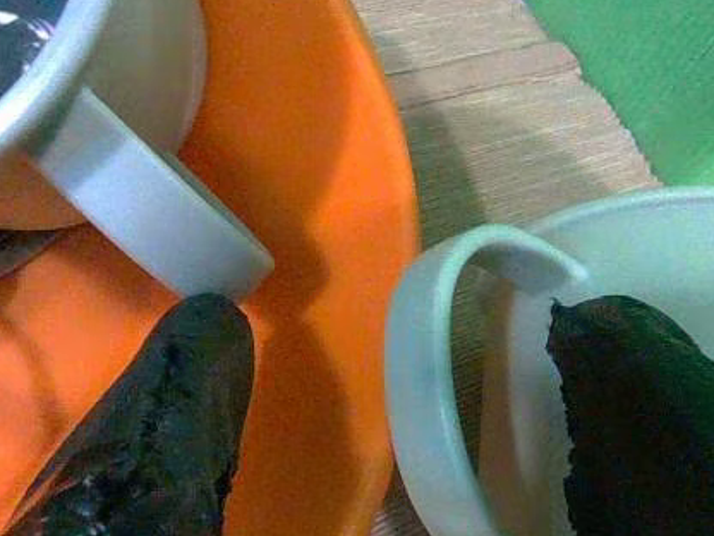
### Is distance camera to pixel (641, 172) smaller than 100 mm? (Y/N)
N

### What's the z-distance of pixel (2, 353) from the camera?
144 mm

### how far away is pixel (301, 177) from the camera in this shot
134 mm

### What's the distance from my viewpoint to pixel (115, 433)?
67 mm

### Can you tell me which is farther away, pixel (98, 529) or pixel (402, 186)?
pixel (402, 186)

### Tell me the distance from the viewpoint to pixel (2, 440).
138 mm

